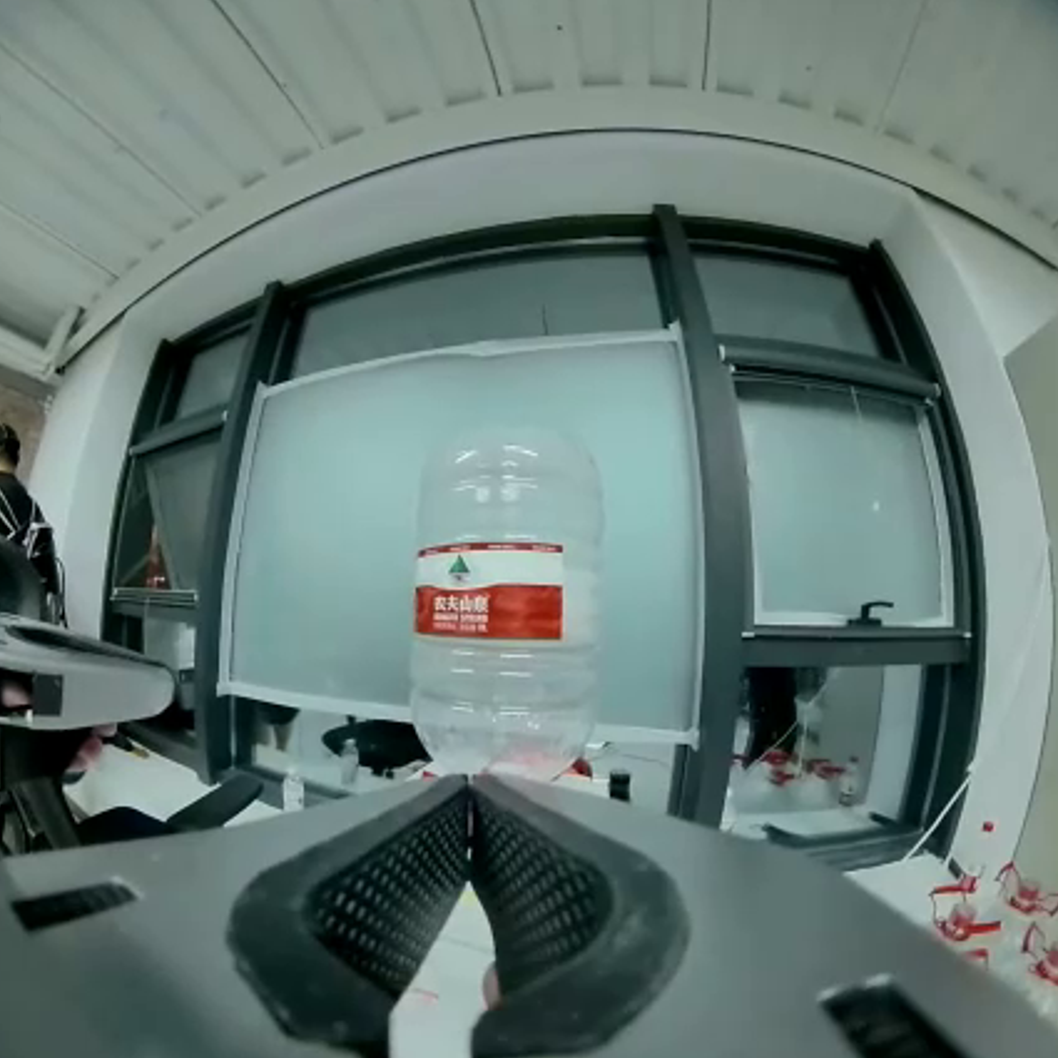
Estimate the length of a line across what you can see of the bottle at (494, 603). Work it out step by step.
True size ≈ 20.0 cm
Opposite edges: (415, 601), (597, 607)
Size in the image = sqrt((597 - 415)^2 + (607 - 601)^2) = 182 px
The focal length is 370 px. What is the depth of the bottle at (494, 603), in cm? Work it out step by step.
Depth = focal length * true size / size in the image = 370 * 20.0 / 182 = 40.7 cm
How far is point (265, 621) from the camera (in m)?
1.233
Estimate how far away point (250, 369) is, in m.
1.273
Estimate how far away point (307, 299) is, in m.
1.420
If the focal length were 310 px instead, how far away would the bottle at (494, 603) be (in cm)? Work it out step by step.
Depth = focal length * true size / size in the image = 310 * 20.0 / 182 = 34.1 cm
